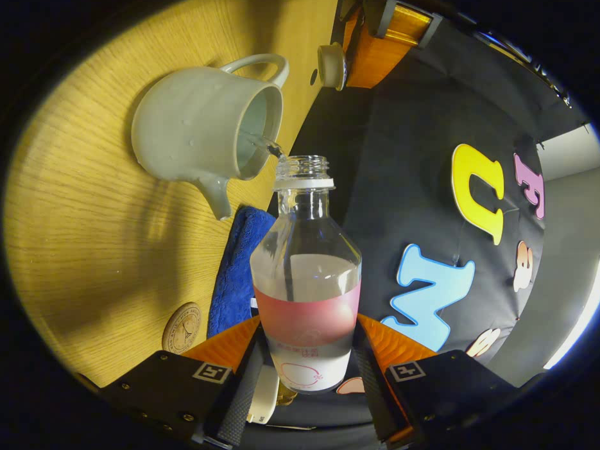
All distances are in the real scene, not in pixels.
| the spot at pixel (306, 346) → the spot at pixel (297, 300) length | 3.5 cm. |
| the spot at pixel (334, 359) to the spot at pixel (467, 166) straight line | 68.8 cm. |
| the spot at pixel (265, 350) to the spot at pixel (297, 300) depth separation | 2.7 cm. |
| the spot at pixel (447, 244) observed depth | 45.0 cm. |
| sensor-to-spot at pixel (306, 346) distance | 8.6 cm. |
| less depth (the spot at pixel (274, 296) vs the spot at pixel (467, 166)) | The spot at pixel (274, 296). |
